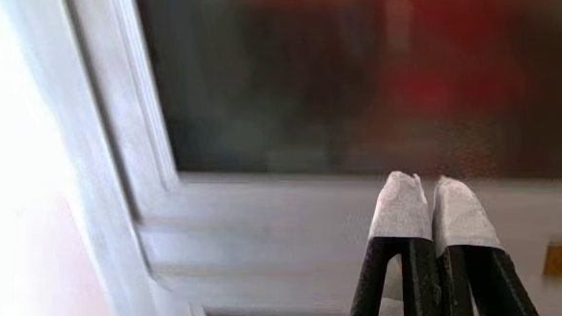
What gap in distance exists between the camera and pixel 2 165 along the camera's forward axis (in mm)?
708

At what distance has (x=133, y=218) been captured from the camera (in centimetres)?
41.4

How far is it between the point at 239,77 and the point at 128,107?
69 millimetres

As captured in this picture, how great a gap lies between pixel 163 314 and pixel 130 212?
88mm

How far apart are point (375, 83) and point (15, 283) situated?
0.624m

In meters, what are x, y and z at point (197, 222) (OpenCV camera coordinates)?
(-0.052, 0.041, 0.404)

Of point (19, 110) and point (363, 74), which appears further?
point (19, 110)

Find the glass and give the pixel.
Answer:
(468, 0)

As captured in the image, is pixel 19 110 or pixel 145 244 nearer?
pixel 145 244

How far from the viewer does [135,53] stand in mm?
355

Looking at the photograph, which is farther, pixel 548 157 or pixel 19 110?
pixel 19 110

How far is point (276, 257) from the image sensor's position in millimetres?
405

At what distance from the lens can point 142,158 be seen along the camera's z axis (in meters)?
0.389

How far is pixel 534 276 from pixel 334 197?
13.5 cm

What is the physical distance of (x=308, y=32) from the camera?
1.081ft

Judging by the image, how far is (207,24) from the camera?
0.339m

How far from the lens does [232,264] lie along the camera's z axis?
41.5cm

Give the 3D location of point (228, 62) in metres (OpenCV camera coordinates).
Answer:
(-0.026, -0.051, 0.347)
